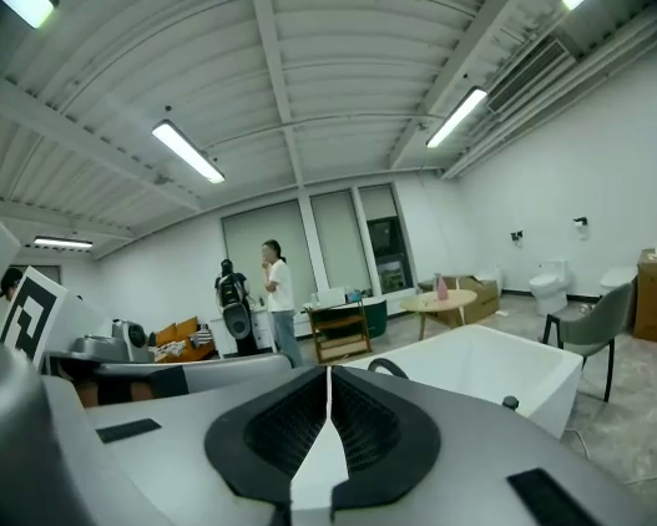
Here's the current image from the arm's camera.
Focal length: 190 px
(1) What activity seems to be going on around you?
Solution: Unclear; two people are standing near the windows.
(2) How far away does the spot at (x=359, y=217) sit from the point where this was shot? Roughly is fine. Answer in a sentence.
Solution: From the lens, the spot at (x=359, y=217) is about 11 ft away.
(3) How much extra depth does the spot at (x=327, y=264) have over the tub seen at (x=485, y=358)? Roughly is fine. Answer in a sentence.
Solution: Subtracting the depth of the tub seen at (x=485, y=358) from that of the spot at (x=327, y=264) gives 8 ft.
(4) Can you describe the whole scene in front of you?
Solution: You are in a large white room with exposed ceiling beams and strip lights, and your gripper is at the bottom of the view. Two people stand near tall windows, one wearing a white top and the other dark clothing. A white tub, a round wooden table, a grey chair, a toilet and cardboard boxes are spread around the right side.
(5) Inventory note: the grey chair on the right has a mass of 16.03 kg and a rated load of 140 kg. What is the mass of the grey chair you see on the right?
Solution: The grey chair has a mass of 16.03 kg.
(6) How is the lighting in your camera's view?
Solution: The room is fairly evenly lit by bright strip lights on the ceiling, with a slight greenish tint.
